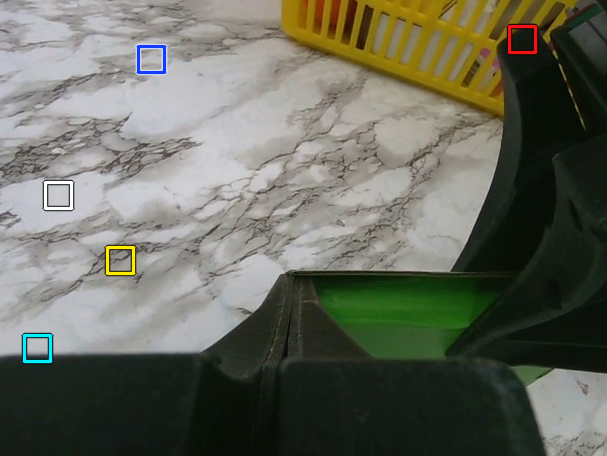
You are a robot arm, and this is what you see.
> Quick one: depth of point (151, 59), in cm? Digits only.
34
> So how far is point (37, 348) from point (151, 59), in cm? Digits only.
25
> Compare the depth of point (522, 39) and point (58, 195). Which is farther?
point (58, 195)
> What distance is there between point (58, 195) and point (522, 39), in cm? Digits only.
26
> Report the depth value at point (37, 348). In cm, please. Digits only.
20
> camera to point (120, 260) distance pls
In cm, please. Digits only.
23
